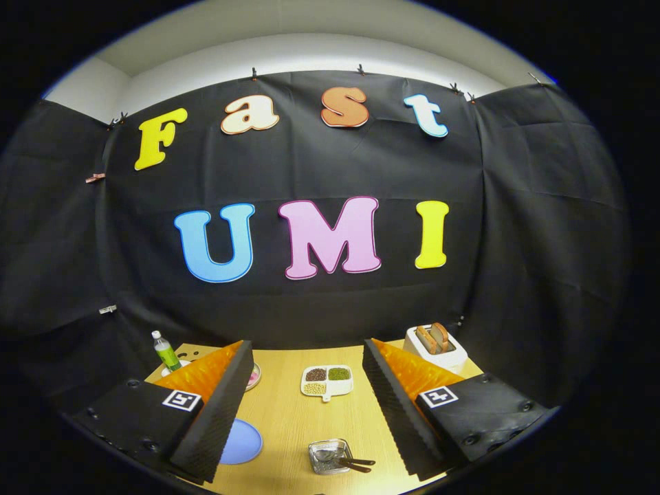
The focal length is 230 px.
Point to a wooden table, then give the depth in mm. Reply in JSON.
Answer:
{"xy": [289, 419], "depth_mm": 412}

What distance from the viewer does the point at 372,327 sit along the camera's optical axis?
0.840 metres

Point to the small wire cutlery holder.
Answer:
(328, 454)

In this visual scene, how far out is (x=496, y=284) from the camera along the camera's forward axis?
0.802 meters

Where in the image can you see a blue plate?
(242, 442)

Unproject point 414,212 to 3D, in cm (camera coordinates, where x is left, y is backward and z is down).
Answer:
(-32.6, -81.2, -15.3)

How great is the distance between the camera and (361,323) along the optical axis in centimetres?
83.3

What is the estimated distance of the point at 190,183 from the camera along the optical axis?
718 millimetres

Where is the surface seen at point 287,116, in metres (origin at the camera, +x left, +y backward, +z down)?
(0.153, -0.729, -0.590)

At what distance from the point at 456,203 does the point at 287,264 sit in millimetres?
745

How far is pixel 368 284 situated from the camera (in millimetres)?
818

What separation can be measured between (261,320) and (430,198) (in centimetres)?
85.6

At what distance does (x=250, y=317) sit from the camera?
0.795 m

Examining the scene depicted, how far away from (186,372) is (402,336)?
3.086ft

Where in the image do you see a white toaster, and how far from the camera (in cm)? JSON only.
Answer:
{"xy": [451, 357], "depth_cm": 42.8}

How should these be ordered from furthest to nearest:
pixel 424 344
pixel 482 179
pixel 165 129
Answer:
pixel 482 179, pixel 165 129, pixel 424 344

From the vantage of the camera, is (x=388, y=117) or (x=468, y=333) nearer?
(x=388, y=117)

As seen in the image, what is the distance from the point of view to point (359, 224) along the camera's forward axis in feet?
2.588

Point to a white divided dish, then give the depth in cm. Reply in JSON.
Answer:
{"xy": [326, 381], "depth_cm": 56.8}

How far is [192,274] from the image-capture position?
2.482ft

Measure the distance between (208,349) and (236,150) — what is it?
94.3 centimetres

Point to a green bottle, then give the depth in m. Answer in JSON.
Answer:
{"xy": [165, 350], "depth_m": 0.521}

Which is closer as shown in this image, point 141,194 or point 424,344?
point 424,344
